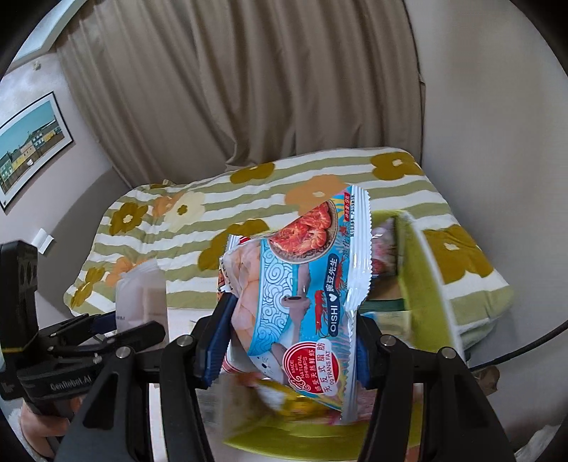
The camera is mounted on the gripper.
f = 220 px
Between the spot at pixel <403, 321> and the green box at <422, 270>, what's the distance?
9 cm
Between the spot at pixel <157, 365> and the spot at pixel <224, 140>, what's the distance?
132 cm
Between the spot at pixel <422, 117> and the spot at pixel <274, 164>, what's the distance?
90 cm
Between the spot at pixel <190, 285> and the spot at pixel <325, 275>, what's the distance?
68 cm
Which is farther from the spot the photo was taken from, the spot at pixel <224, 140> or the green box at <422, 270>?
The spot at pixel <224, 140>
